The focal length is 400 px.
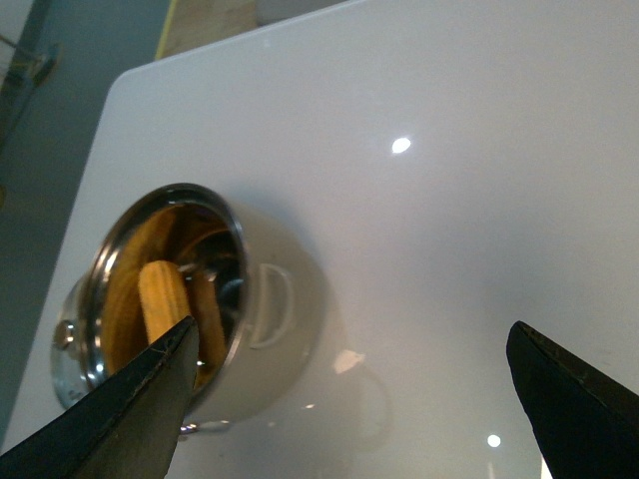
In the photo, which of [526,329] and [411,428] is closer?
[526,329]

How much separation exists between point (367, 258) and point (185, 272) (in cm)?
23.1

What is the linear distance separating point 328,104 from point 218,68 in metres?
0.250

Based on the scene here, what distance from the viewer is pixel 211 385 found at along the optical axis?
0.320 metres

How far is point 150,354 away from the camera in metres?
0.083

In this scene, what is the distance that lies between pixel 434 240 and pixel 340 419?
21.0cm

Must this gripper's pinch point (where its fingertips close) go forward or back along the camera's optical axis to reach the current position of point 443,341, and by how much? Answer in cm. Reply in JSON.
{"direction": "forward", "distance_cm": 28.7}

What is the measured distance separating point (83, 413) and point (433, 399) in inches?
14.28

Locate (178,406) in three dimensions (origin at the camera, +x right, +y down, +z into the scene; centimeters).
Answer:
(-3.2, 3.7, 8.9)

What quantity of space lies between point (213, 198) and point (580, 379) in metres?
0.335

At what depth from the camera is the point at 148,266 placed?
1.521 ft

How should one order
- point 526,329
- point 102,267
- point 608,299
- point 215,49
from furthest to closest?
point 215,49 → point 102,267 → point 608,299 → point 526,329

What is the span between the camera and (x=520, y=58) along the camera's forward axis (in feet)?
1.454

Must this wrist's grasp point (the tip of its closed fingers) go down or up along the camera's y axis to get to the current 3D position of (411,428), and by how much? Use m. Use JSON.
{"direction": "down", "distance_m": 0.153}

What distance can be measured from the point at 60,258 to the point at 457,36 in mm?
740

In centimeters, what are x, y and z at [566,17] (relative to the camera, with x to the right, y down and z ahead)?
(27.1, -25.0, 43.3)

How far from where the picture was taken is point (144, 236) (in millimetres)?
462

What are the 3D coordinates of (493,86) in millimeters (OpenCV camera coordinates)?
(197, -179, 446)

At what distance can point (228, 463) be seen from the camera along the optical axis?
1.464 ft

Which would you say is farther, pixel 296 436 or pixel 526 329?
pixel 296 436

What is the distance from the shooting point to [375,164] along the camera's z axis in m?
0.482

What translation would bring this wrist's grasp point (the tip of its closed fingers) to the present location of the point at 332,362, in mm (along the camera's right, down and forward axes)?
(6, 106, 329)

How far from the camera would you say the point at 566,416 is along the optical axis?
0.262 ft

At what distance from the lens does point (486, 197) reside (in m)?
0.412

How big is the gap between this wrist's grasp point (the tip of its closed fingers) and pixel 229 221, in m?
0.258

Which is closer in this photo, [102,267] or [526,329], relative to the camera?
[526,329]

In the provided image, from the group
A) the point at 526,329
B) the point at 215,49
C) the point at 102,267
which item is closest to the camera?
the point at 526,329
